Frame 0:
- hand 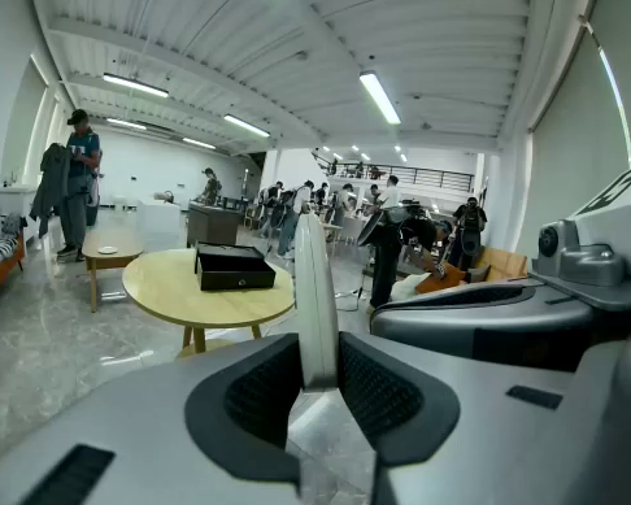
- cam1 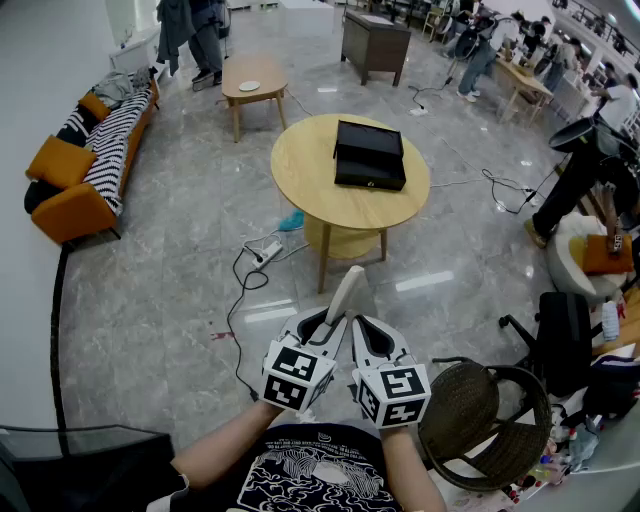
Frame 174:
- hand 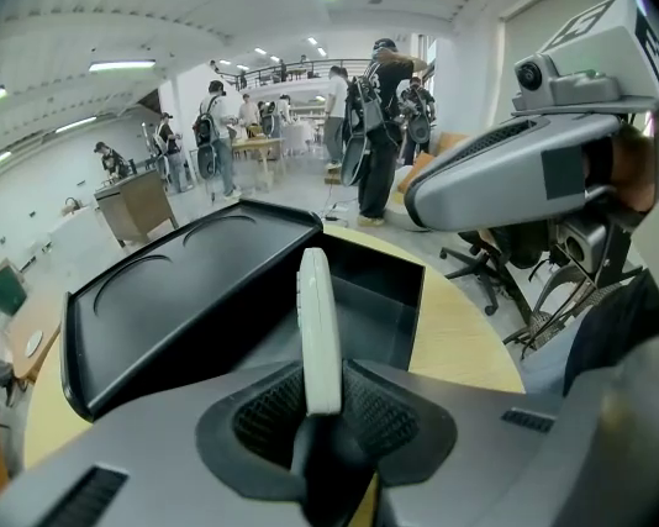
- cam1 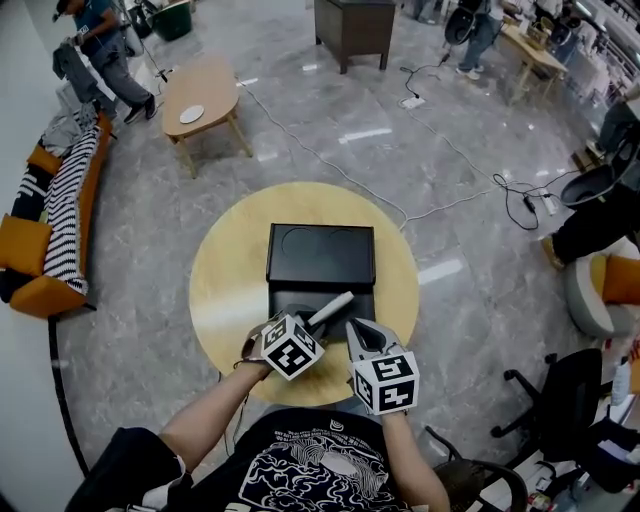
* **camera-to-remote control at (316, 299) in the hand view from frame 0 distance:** 11 centimeters.
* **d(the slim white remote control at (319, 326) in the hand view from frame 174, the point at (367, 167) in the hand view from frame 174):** 173 centimeters.
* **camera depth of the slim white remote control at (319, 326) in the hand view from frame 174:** 10 centimeters.
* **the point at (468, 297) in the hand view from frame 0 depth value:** 10 centimeters.
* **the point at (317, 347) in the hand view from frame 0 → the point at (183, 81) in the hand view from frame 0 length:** 440 centimeters.
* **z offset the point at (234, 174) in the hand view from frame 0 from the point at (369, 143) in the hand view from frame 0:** 122 centimeters.
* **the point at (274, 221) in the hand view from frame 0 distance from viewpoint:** 346 centimeters.
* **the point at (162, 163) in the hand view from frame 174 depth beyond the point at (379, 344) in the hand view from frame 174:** 260 centimeters.
